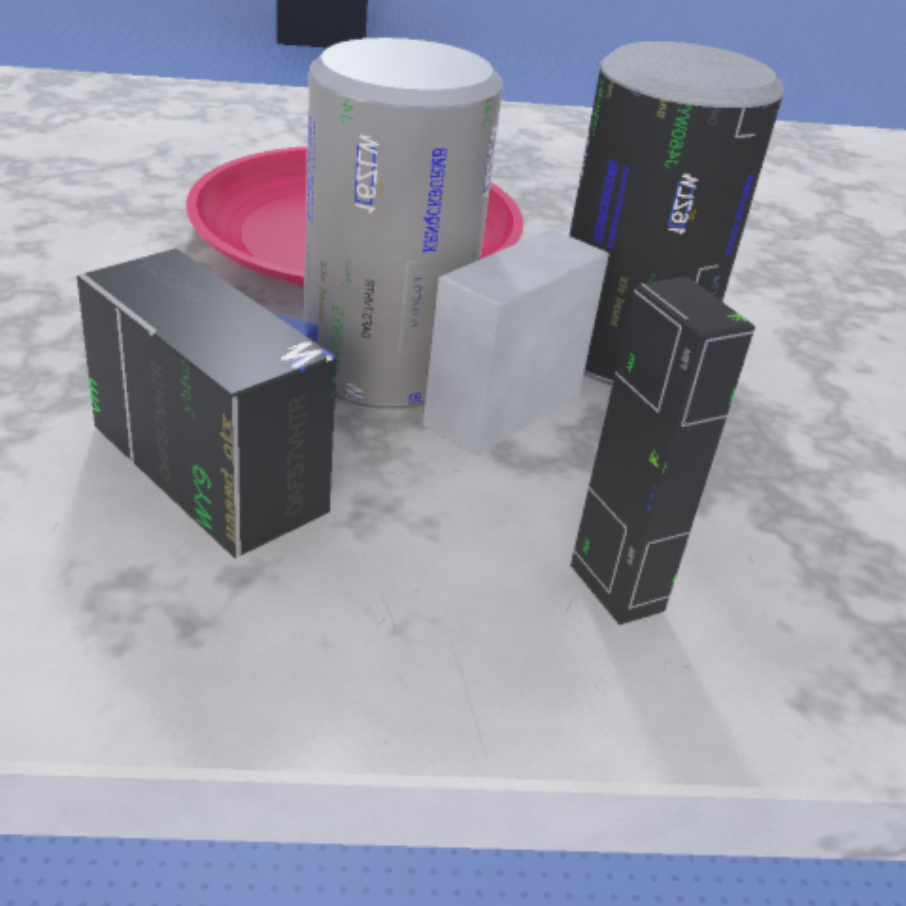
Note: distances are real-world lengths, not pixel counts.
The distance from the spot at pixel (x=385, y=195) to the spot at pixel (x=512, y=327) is 6 cm.
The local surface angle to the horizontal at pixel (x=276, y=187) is 26°.
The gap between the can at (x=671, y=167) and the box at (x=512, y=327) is 1 cm.
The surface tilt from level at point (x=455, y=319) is 90°.
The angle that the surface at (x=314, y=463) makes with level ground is 90°.
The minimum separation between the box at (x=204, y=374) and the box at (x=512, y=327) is 6 cm.
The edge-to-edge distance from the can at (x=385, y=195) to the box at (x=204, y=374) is 4 cm.
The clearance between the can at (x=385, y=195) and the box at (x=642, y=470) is 10 cm.
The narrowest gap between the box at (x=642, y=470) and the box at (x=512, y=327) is 6 cm.
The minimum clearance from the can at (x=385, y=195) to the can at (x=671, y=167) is 4 cm.
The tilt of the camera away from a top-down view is 54°.
